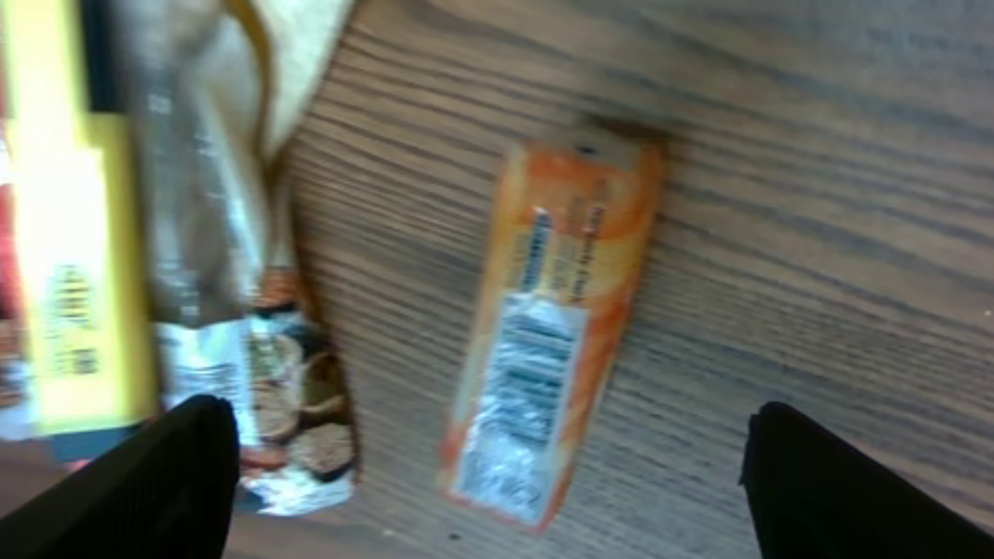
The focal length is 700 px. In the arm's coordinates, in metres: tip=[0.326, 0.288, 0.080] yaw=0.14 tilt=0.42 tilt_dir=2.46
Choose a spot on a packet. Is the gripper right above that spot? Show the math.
Packet: pixel (576, 191)
Going straight down, the gripper lands at: (549, 351)
Offset right in the image: about 0.004 m
Offset up in the image: about 0.029 m
Image right, in the arm's axes = (cos(yaw), sin(yaw)) = (cos(0.14), sin(0.14)) = (0.990, 0.140)
Image up, in the arm's axes = (-sin(yaw), cos(yaw)) = (-0.140, 0.990)
Move = offset right * image right + offset up * image up = 0.004 * (0.990, 0.140) + 0.029 * (-0.140, 0.990) = (0.000, 0.029) m
New position = tip + move = (0.326, 0.288) + (0.000, 0.029) = (0.326, 0.317) m
Distance to move = sqrt(0.000^2 + 0.029^2) = 0.029 m
Lined up (within 0.02 m)? 0.029 >= 0.02, so no
